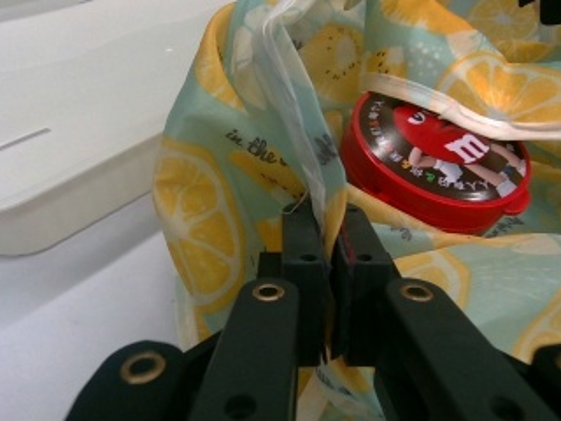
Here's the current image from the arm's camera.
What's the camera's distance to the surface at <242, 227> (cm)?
11 centimeters.
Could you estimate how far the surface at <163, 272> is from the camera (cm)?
17 centimeters.
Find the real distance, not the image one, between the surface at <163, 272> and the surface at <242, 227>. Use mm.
73 millimeters.
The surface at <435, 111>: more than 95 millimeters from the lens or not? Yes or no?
Yes.
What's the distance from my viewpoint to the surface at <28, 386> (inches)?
5 inches.
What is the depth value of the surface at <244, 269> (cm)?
11 centimeters.
